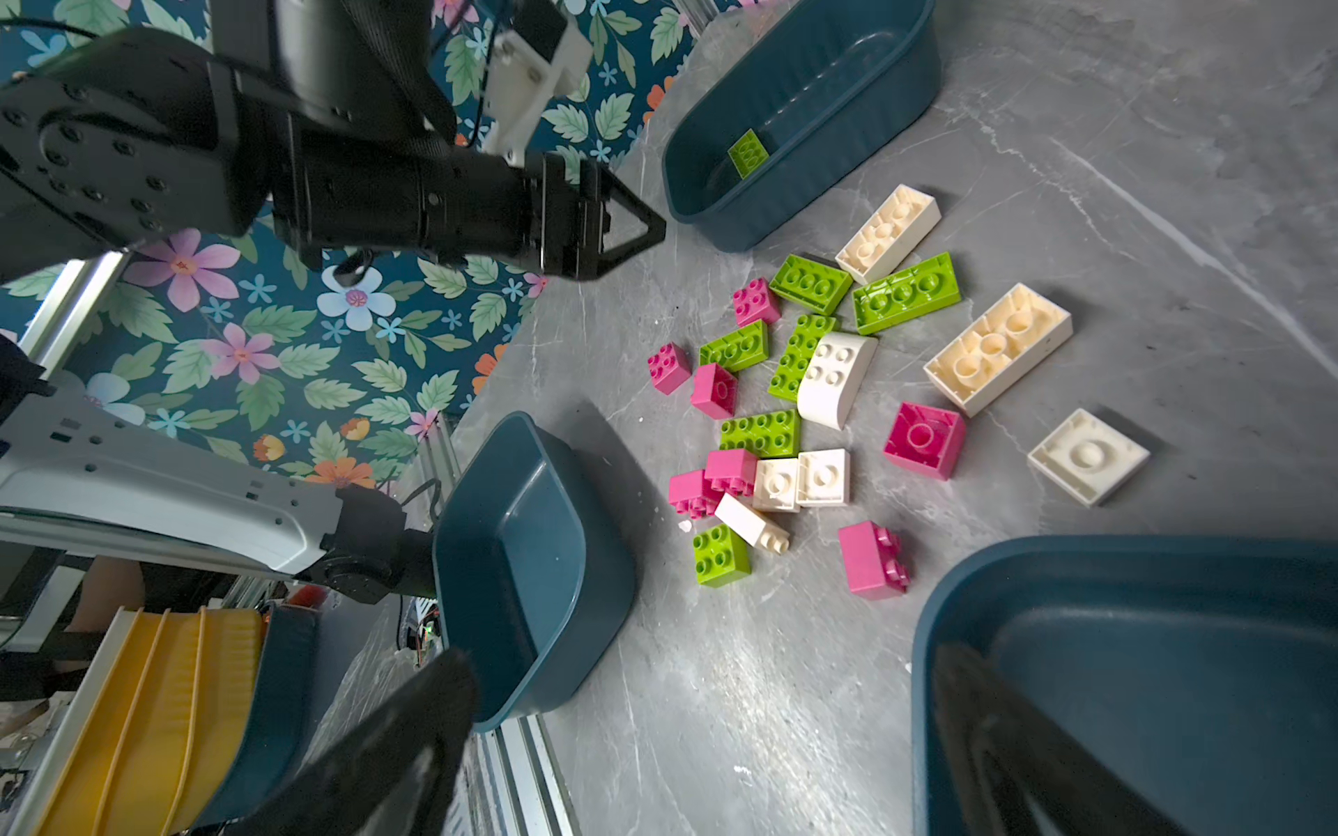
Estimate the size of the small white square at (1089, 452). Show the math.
Real size ≈ 3.4 cm
Endpoints: (1062, 488), (1110, 427)
Size in the image = √((1110 − 1062)² + (488 − 427)²) = 78 px
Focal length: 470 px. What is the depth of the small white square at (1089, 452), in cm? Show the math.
Depth = focal length × real size ÷ size in the image = 470 × 3.4 ÷ 78 = 20.5 cm
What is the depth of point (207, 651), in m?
0.627
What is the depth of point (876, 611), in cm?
25.8
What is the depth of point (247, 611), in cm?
69.5
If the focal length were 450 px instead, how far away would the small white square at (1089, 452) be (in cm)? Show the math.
Depth = focal length × real size ÷ size in the image = 450 × 3.4 ÷ 78 = 19.6 cm
